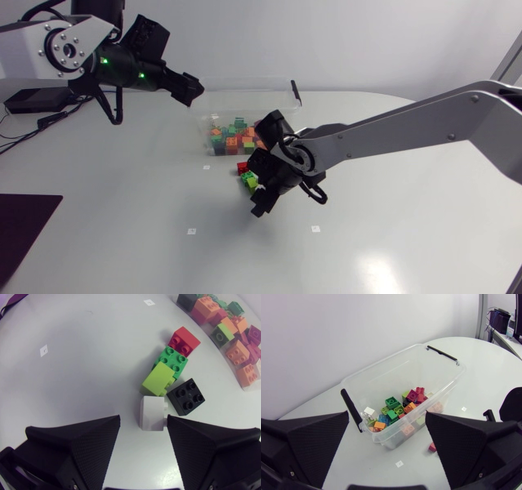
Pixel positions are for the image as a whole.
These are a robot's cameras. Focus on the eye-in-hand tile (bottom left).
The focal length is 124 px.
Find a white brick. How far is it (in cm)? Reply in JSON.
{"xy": [153, 412], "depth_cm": 11.3}
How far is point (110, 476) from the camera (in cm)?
11.3
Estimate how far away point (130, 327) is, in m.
0.168
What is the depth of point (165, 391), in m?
0.118
